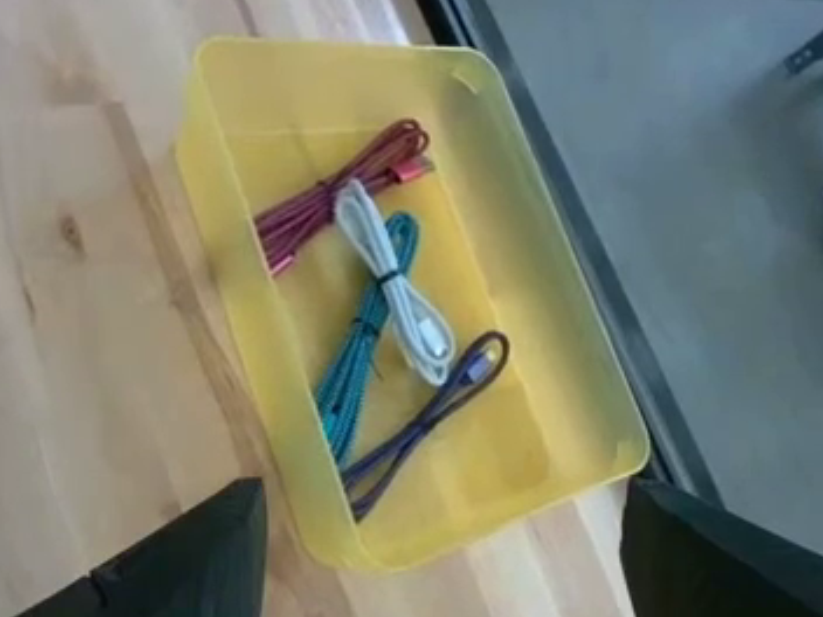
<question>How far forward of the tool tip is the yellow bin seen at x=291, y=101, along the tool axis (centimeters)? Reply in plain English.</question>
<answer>The forward distance from the fingertips along the tool axis to the yellow bin seen at x=291, y=101 is 34.6 cm.</answer>
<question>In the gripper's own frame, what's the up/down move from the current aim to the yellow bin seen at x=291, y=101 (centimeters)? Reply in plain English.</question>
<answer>Seen from the wrist camera, the yellow bin seen at x=291, y=101 sits off the gripper axis vertically, at 5.9 cm up.</answer>
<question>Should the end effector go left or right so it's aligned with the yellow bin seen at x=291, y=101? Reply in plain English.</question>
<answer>Compared with the jaws, the yellow bin seen at x=291, y=101 is off to the left.</answer>
